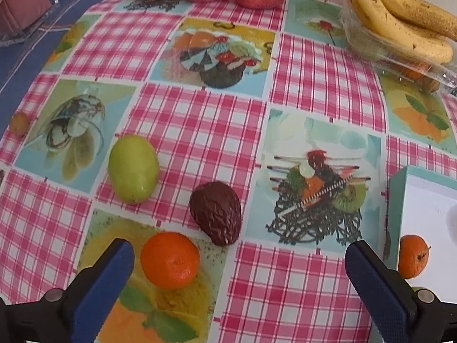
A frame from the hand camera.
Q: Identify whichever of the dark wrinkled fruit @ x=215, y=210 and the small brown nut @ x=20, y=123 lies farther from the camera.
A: The small brown nut.
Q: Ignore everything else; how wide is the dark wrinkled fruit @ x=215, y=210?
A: 3.2cm.
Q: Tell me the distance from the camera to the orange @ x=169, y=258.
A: 14.4cm.
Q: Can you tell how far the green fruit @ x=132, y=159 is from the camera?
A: 16.4cm.
